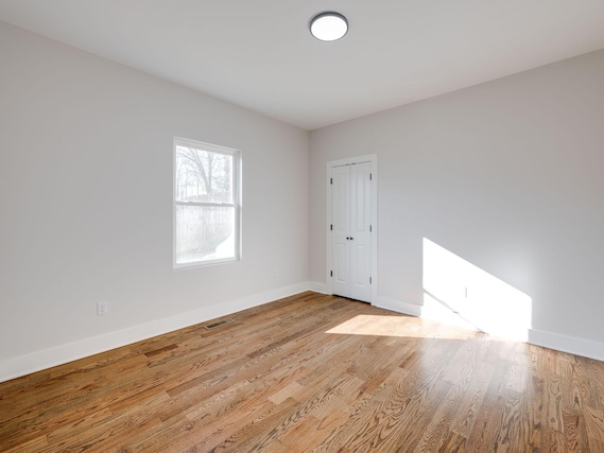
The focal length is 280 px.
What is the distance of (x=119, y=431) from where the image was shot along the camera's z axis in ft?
5.70

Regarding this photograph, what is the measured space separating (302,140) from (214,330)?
3228 mm

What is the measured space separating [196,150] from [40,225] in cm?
169

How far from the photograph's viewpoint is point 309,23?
7.23 ft

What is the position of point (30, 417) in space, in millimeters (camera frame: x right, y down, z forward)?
(-1730, 1221, 1880)

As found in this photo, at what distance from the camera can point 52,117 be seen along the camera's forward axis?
2.52m

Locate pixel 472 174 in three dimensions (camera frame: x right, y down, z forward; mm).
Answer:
(1969, -597, 3154)

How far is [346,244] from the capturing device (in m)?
4.45

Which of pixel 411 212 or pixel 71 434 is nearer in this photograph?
pixel 71 434

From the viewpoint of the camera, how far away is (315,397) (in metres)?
2.00

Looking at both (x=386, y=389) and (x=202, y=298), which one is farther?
(x=202, y=298)

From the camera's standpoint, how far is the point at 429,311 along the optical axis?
3523mm

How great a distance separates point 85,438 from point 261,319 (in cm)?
199

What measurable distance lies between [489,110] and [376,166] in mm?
1467

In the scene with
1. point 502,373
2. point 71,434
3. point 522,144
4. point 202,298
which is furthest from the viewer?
point 202,298

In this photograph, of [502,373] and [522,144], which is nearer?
[502,373]

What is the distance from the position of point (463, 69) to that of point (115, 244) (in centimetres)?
389

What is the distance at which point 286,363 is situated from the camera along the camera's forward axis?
2471 millimetres

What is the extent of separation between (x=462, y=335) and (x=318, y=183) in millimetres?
3002

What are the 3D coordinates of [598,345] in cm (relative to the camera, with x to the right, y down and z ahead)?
(268, 107, 243)

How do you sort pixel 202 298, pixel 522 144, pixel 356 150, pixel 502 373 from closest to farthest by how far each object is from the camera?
pixel 502 373, pixel 522 144, pixel 202 298, pixel 356 150

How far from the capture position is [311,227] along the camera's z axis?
4927 millimetres

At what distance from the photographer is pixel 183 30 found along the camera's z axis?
2333 mm
